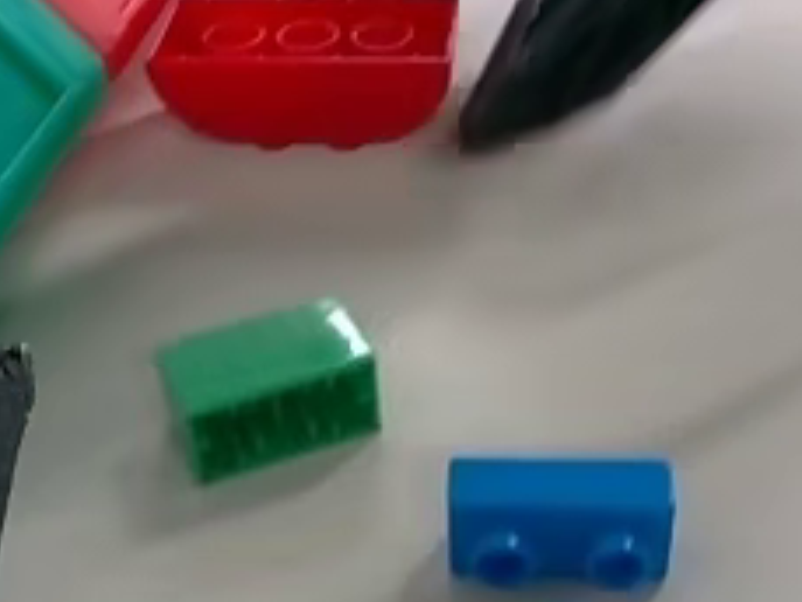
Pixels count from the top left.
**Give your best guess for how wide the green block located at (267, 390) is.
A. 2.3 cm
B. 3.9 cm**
A. 2.3 cm

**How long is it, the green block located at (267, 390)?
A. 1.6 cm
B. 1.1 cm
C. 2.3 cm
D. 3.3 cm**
D. 3.3 cm

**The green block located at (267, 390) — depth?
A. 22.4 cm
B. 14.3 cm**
A. 22.4 cm

